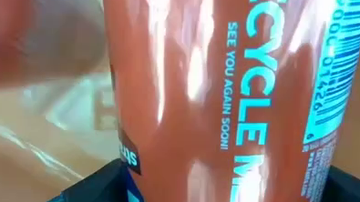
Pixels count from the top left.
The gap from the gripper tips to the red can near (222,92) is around 5.3 centimeters.
